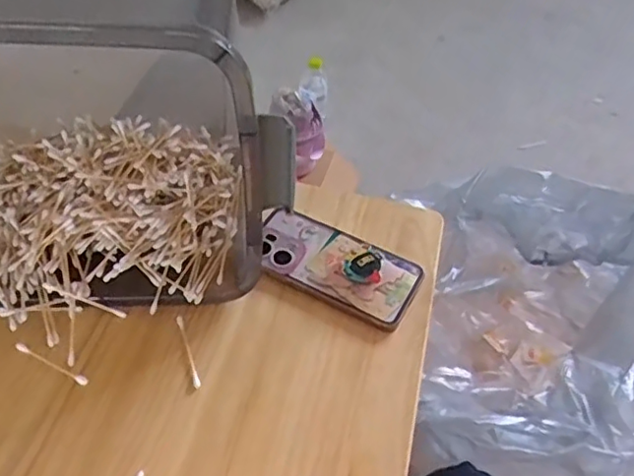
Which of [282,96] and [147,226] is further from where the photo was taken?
[282,96]

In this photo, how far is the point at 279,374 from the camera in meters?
0.494

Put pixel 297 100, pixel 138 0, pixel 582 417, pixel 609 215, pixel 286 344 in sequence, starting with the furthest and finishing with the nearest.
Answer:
pixel 297 100 > pixel 609 215 > pixel 582 417 > pixel 138 0 > pixel 286 344

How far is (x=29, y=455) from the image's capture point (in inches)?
17.93

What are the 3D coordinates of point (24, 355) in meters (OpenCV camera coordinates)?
(-0.244, 0.098, 0.495)

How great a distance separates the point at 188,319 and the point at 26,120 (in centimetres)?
29.1

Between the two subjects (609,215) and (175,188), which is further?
(609,215)

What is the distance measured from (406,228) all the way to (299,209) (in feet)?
0.359

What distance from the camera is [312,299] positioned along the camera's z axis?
1.766 ft

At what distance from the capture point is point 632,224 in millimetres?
1044

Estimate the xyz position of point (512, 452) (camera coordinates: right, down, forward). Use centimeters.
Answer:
(25.8, 28.5, 78.6)

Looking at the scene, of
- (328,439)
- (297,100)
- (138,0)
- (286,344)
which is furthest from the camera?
(297,100)

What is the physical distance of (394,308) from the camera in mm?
527

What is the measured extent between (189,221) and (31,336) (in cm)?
16.4

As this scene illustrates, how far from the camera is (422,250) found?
58.0cm

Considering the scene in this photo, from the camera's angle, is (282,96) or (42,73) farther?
(282,96)

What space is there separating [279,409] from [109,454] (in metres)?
0.132

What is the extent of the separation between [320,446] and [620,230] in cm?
82.8

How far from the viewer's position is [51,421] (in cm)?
46.9

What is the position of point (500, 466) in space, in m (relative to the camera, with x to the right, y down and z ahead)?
(0.253, 0.315, 0.819)

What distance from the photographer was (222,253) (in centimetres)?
54.7

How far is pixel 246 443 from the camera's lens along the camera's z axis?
17.96 inches

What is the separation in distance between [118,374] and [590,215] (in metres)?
0.961
